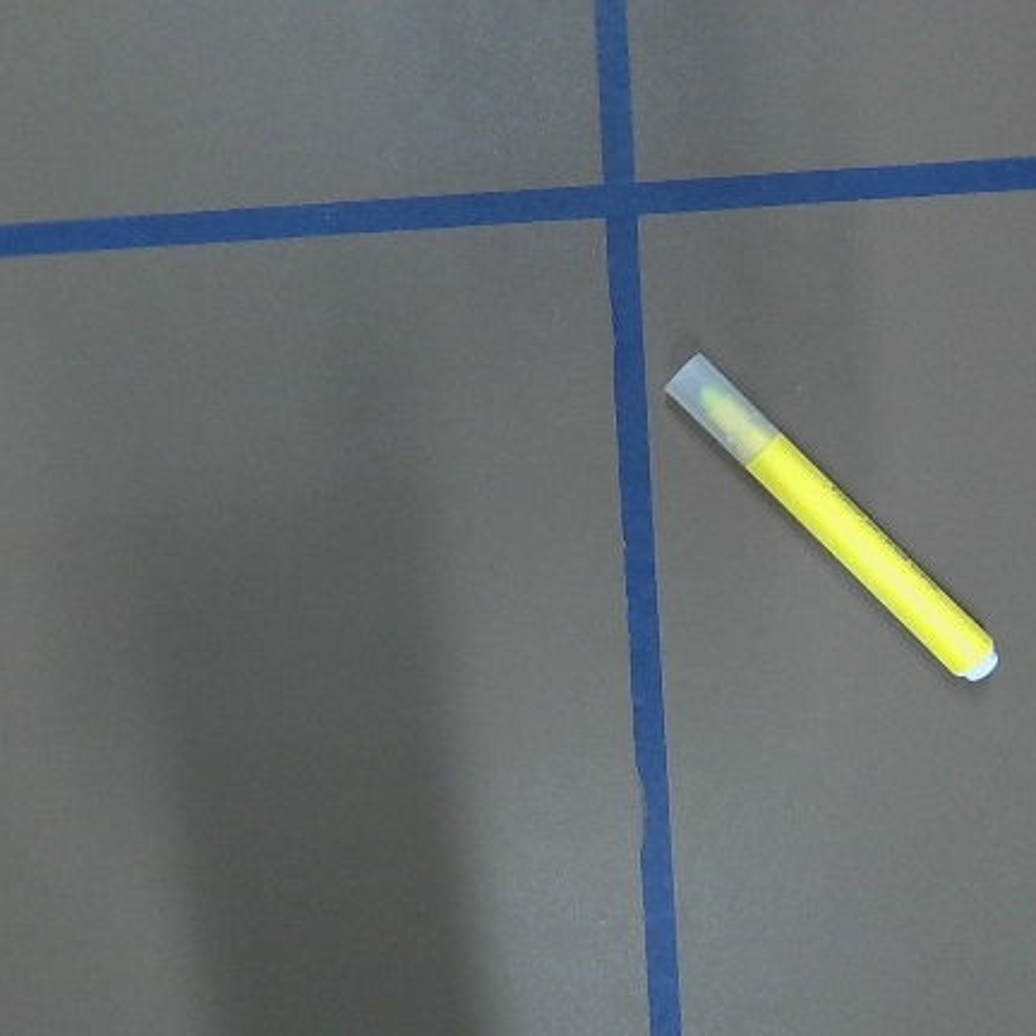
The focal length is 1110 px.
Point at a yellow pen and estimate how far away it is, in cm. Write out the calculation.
Location: (962, 646)
Edge pixels: (680, 370), (989, 671)
Span in pixels = sqrt((989 - 680)**2 + (671 - 370)**2) = 431 px
Real span ~ 13.3 cm
Distance from the camera = focal length * real span / span in pixels = 1110 * 13.3 / 431 = 34.3 cm
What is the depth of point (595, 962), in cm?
35.8
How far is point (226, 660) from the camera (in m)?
0.356
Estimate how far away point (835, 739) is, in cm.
35.4
